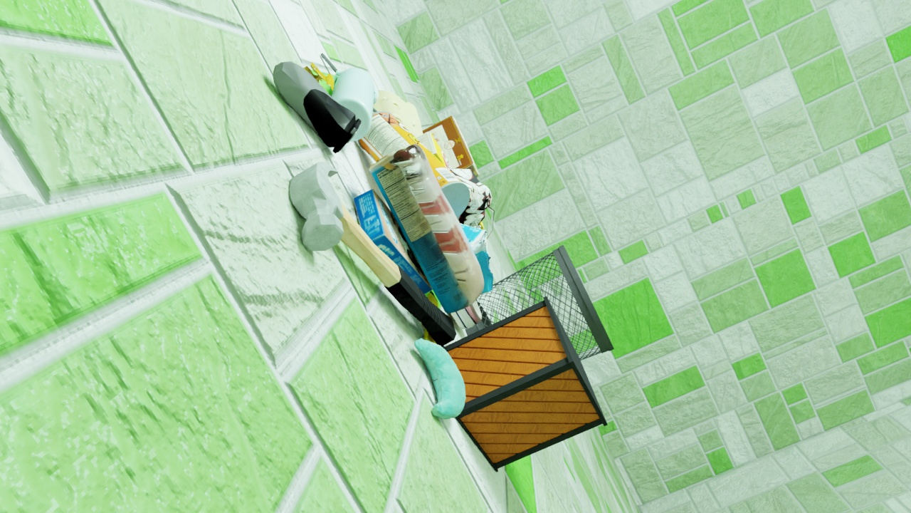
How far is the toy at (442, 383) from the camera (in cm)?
82.3
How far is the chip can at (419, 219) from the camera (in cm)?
89.6
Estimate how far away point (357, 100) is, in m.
0.978
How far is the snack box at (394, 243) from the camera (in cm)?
90.3
